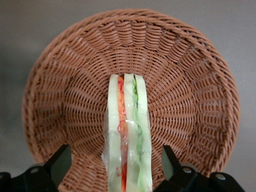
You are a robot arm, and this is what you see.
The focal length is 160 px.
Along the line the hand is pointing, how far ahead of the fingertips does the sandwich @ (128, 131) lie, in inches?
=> 0.5
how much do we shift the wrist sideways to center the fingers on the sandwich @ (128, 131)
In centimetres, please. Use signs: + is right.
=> 1.2
